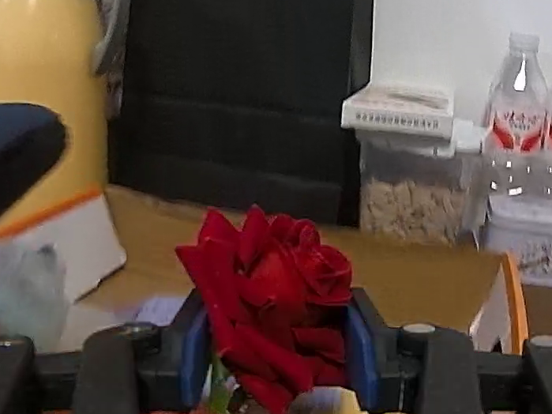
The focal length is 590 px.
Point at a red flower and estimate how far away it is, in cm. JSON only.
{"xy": [275, 290], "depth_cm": 12.4}
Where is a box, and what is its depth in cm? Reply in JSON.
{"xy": [546, 236], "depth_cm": 49.3}
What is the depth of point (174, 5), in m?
0.60
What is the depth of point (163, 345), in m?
0.10
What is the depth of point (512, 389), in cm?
8.8
